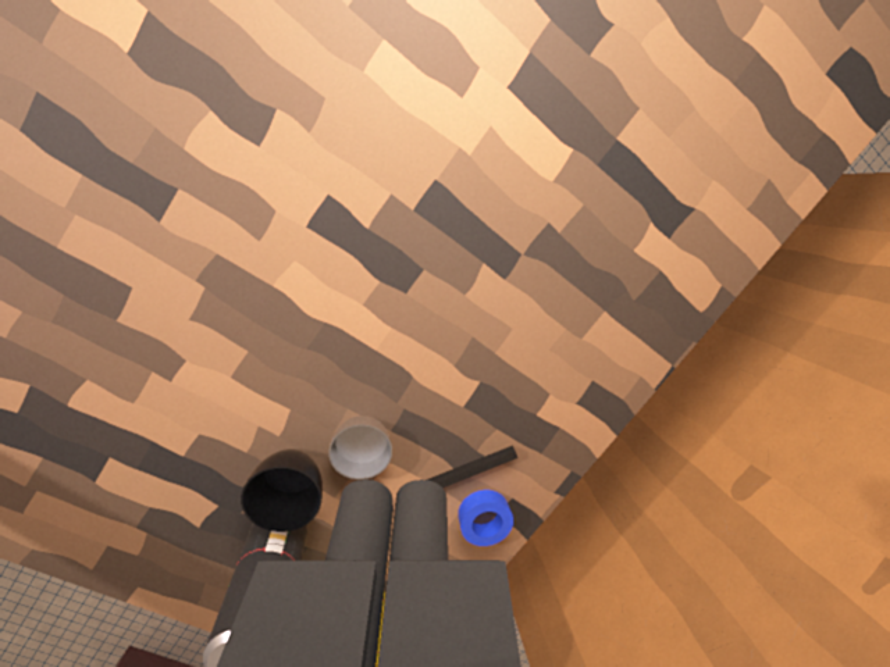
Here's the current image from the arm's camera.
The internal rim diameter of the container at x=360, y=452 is 5.4 centimetres.
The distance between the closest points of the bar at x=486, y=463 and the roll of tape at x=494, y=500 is 2.8 centimetres.
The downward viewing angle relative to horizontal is 71°.
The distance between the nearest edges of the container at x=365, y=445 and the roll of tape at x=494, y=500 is 10.0 centimetres.
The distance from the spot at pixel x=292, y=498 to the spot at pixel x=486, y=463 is 18.7 centimetres.
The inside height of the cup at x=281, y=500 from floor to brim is 4.0 centimetres.
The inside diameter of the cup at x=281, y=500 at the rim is 6.3 centimetres.
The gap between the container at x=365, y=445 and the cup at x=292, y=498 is 1.2 centimetres.
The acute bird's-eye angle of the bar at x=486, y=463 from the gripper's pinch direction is 21°.
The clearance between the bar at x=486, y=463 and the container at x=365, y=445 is 5.1 centimetres.
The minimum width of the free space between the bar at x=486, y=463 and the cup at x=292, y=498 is 9.8 centimetres.
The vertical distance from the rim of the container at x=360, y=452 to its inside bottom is 2.0 centimetres.
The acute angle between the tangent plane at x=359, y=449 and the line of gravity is 90°.
